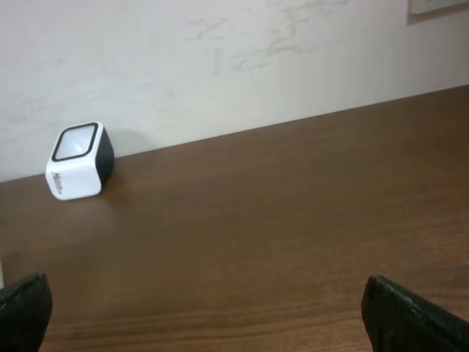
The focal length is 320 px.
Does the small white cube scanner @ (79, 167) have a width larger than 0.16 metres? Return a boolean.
false

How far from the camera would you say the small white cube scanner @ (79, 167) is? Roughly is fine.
51 centimetres

